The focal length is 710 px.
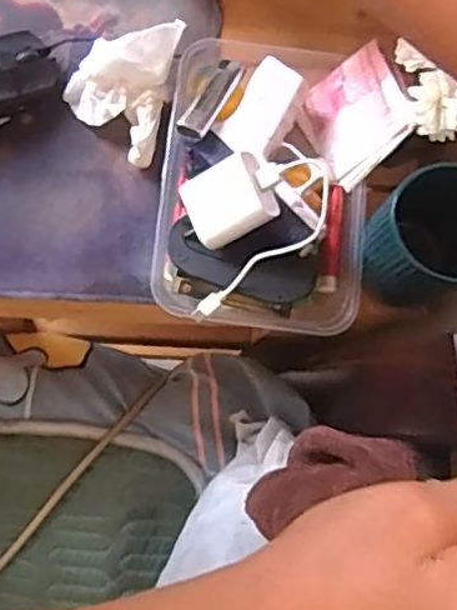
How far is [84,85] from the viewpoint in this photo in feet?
1.706

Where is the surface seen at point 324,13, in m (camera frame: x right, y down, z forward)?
(0.078, -0.240, 0.572)

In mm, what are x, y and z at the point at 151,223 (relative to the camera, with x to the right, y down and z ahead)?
(-59, -63, 535)

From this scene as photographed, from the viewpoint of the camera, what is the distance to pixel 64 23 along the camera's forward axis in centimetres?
54.7

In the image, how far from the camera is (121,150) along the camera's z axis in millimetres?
539

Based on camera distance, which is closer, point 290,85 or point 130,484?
point 290,85

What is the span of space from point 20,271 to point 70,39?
193 millimetres

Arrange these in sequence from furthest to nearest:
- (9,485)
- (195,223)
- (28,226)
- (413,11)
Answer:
1. (9,485)
2. (28,226)
3. (195,223)
4. (413,11)

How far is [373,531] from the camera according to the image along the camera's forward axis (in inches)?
9.71

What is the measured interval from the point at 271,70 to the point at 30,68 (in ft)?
0.603

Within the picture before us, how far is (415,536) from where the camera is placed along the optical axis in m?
0.245

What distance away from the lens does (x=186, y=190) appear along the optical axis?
0.472 metres

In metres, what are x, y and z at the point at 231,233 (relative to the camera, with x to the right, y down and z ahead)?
(0.001, -0.048, 0.461)

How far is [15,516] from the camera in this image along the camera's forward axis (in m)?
0.662

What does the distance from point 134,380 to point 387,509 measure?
46.7cm

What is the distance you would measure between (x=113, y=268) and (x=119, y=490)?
0.808 ft

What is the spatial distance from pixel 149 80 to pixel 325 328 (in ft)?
0.706

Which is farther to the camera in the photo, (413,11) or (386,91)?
(386,91)

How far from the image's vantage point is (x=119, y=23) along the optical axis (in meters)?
0.548

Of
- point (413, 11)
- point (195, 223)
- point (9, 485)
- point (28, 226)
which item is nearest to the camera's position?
point (413, 11)

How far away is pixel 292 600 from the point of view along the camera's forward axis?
0.813ft

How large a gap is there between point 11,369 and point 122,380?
112 millimetres

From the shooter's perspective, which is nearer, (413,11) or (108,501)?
(413,11)
